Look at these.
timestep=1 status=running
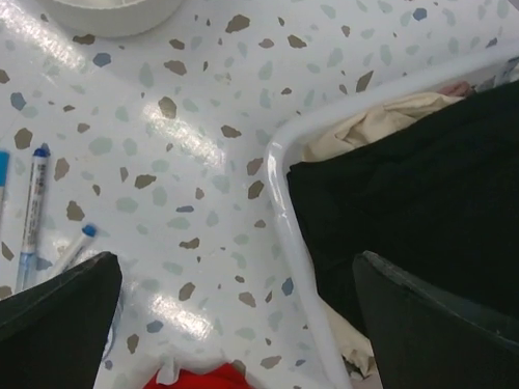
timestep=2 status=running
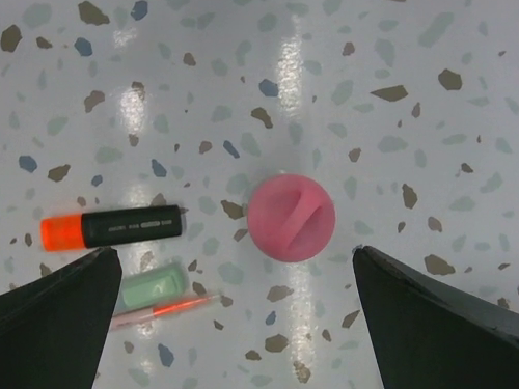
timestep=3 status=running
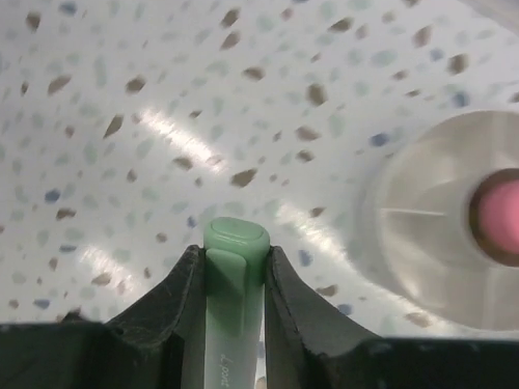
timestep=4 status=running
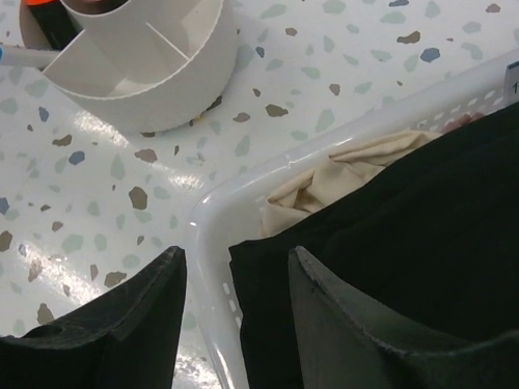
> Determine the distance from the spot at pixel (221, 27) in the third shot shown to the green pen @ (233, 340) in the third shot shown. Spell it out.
three hundred thirty-two millimetres
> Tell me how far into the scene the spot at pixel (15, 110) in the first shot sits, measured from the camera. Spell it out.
three hundred forty-seven millimetres
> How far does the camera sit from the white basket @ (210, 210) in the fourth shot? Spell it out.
two hundred thirty-one millimetres
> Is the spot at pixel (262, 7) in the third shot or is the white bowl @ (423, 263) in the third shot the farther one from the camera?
the spot at pixel (262, 7) in the third shot
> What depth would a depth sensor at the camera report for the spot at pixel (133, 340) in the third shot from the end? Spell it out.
three hundred eighteen millimetres
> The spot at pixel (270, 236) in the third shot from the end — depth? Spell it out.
one hundred eighty-five millimetres
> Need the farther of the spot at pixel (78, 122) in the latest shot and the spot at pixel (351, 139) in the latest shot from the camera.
the spot at pixel (78, 122) in the latest shot
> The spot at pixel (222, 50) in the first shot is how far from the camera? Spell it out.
three hundred eighty-three millimetres
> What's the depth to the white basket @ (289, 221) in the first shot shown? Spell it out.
three hundred two millimetres
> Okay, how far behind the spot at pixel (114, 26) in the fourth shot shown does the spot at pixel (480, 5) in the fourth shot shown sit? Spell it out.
ninety-two millimetres
